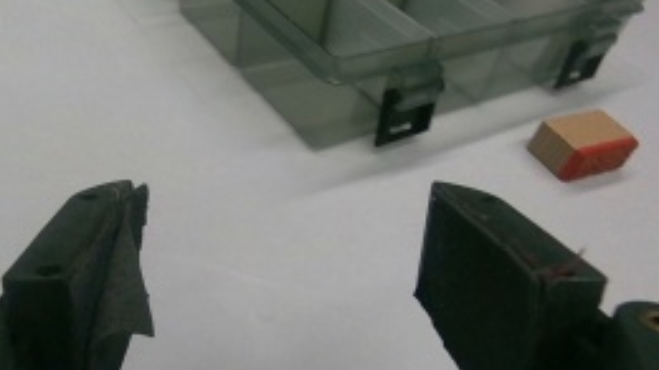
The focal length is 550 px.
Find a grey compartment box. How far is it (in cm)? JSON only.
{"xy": [345, 74], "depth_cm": 19.3}
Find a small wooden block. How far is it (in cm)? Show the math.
Position in the image: (584, 145)
Endpoints: (535, 156), (629, 132)
Size in pixels = √((629 - 535)² + (156 - 132)²) = 97 px
Real size ≈ 3.9 cm
Depth = focal length · real size / size in pixels = 550 · 3.9 / 97 = 22.1 cm
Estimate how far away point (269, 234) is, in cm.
18.9
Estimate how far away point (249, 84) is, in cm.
24.7
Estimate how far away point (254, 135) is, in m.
0.224
